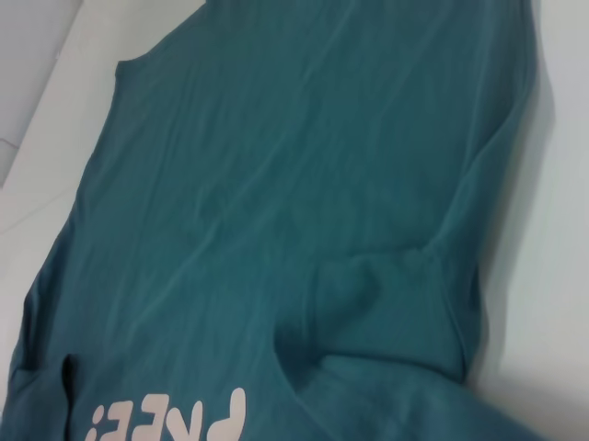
[request] Of the point at (x=72, y=257) and the point at (x=116, y=362), is the latter farther from the camera?
[reply] no
[request] Depth of the point at (x=405, y=210) minus depth of the point at (x=401, y=336)?
[reply] 40 mm
[request] Give me the depth of the point at (x=483, y=45).
[reply] 302 mm
[request] What depth would a depth sensor at the camera report for the point at (x=172, y=220)?
[reply] 460 mm
[request] What distance separates the point at (x=433, y=87) from the camera?
[reply] 316 mm
